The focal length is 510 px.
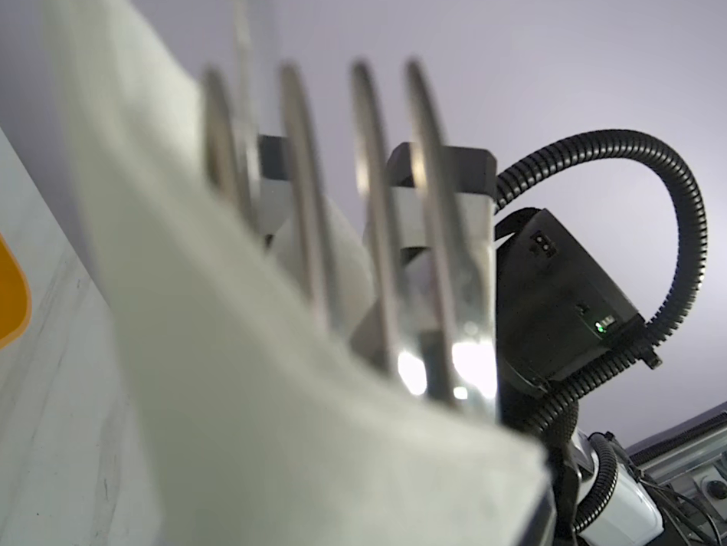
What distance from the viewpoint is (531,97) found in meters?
0.677

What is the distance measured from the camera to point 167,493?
0.069 metres

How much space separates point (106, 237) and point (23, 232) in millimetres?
590

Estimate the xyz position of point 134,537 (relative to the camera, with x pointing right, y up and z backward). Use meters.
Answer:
(-0.227, -0.241, -0.510)

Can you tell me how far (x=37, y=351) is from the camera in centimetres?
49.0

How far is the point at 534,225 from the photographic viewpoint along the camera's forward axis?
225 mm

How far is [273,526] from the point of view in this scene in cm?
6.6

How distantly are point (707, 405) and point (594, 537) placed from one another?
53.9cm

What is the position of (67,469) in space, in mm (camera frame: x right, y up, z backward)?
(-271, -166, -464)

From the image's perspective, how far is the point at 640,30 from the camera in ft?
2.174

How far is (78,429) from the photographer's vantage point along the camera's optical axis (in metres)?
0.500

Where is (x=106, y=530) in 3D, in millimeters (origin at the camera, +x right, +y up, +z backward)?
(-240, -221, -479)

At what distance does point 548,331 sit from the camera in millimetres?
224

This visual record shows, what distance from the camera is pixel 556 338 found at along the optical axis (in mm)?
225

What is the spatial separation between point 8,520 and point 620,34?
2.630 feet

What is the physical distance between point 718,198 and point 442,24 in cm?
42.7

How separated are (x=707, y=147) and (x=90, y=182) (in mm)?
810

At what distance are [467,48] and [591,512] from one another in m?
0.522
